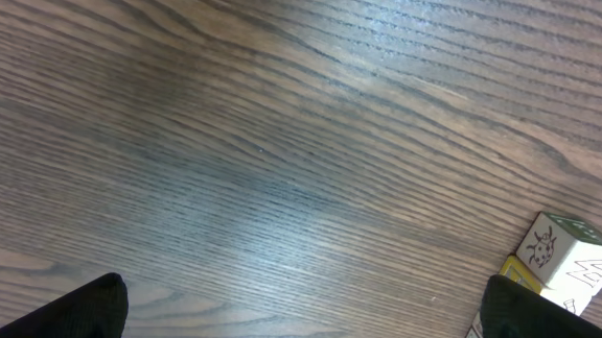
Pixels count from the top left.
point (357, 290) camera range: 21.1 cm
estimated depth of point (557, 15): 15.1 cm
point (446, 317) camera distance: 22.3 cm
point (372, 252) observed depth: 19.9 cm
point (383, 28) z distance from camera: 15.1 cm
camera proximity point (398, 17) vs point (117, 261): point (398, 17)
